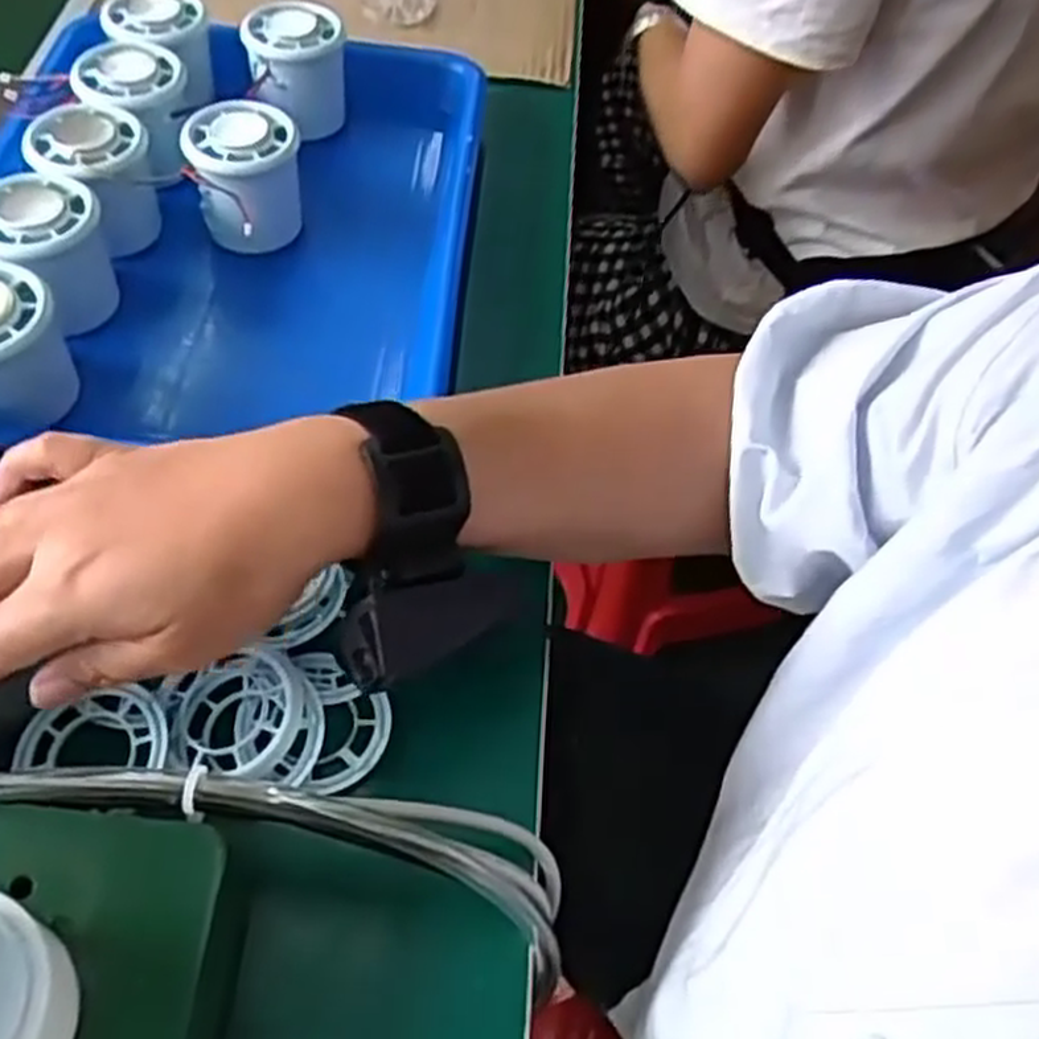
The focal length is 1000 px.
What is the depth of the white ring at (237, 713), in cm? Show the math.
Edges: (173, 718), (302, 717)
True size ≈ 4.8 cm
Size in pixels = √((302 - 173)² + (718 - 717)²) = 129 px
Depth = focal length · true size / size in pixels = 1000 · 4.8 / 129 = 37.2 cm
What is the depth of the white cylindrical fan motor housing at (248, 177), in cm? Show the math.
Edges: (242, 99), (242, 254)
True size ≈ 8.1 cm
Size in pixels = 254 - 99 = 155 px
Depth = focal length · true size / size in pixels = 1000 · 8.1 / 155 = 52.3 cm
